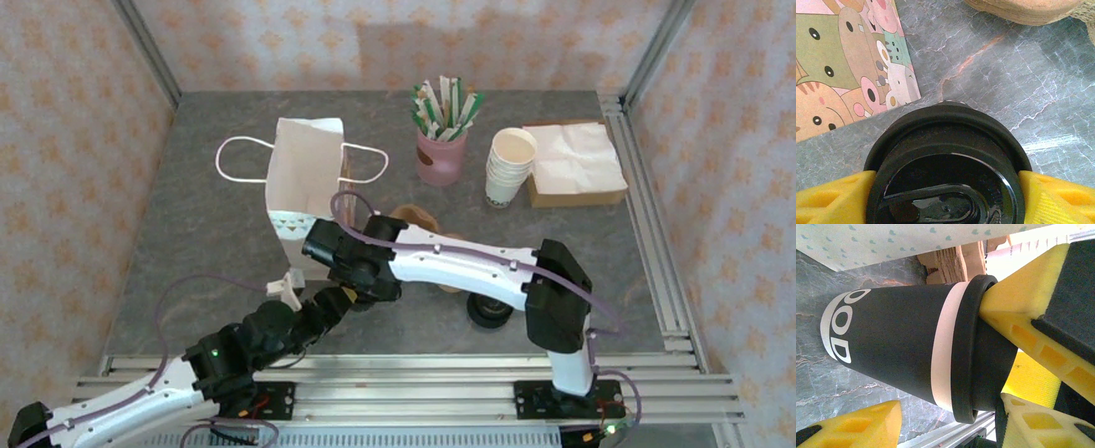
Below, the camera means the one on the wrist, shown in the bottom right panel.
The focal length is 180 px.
<question>In this picture, how far from the camera is the takeout coffee seen at (898, 341)?
A: 190 millimetres B: 91 millimetres C: 21 millimetres D: 44 millimetres</question>
<answer>B: 91 millimetres</answer>
<question>The bag seen at (889, 242) is less than 200 millimetres from camera, true?
A: No B: Yes</question>
<answer>B: Yes</answer>
<question>Find the depth of pixel (866, 384).
A: 378 millimetres B: 80 millimetres C: 174 millimetres</question>
<answer>C: 174 millimetres</answer>
<question>I want to know how far pixel (1011, 251) is from the camera.
A: 236 millimetres B: 401 millimetres</question>
<answer>B: 401 millimetres</answer>
<question>How much extra distance from the camera does pixel (817, 355) have compared with pixel (945, 369)?
A: 55 millimetres B: 29 millimetres</question>
<answer>A: 55 millimetres</answer>
<question>Say which is more distant from the camera: pixel (851, 298) or pixel (971, 315).
A: pixel (971, 315) B: pixel (851, 298)</question>
<answer>B: pixel (851, 298)</answer>
